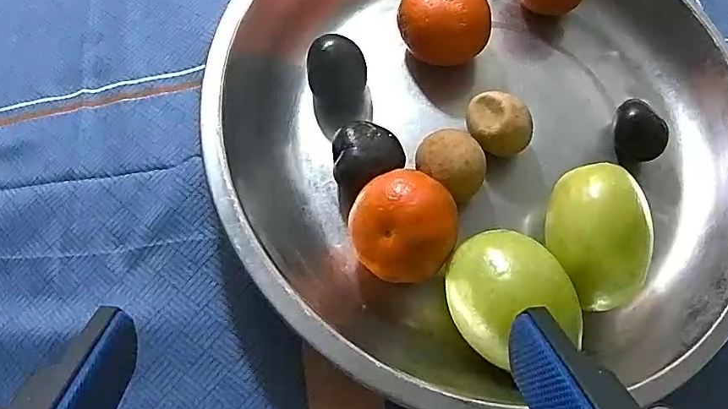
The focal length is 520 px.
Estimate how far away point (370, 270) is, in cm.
16.9
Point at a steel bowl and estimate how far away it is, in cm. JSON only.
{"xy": [638, 40], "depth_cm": 21.8}
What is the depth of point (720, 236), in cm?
16.4
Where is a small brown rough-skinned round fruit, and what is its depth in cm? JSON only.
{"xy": [497, 116], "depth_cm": 18.6}
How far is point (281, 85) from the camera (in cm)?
20.9
